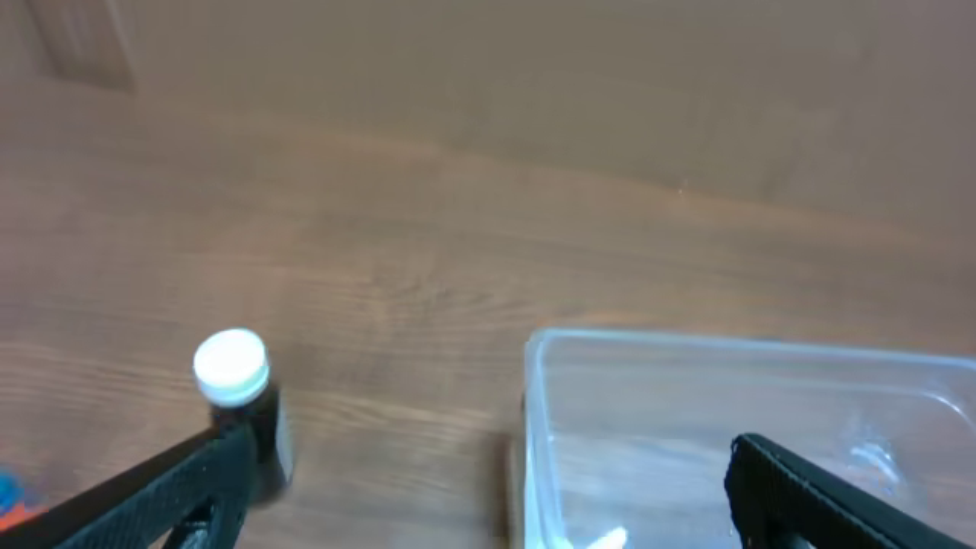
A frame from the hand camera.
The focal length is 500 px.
Is the gripper to the left of the container near (645, 397) in the image? Return JSON.
Answer: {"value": true}
How far should the end effector advance along its axis to be level with the container near (645, 397)? Give it in cm. Return JSON.
Answer: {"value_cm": 19.7}
